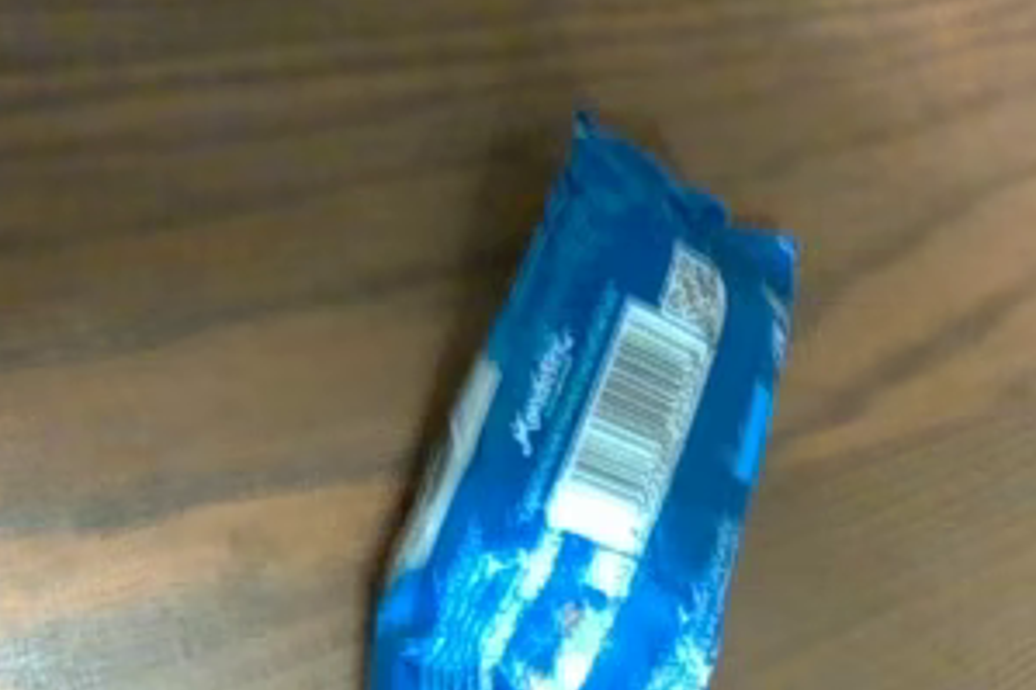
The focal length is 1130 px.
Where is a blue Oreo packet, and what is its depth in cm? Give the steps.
Pixel: (549, 611)
Endpoints: (382, 591), (712, 670)
Span in pixels = sqrt((712 - 382)^2 + (670 - 591)^2) = 339 px
Actual span: about 5.4 cm
Distance = focal length * actual span / span in pixels = 1130 * 5.4 / 339 = 18.0 cm
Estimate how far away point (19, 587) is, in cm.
16.6
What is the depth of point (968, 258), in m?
0.250
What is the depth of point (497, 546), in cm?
16.5
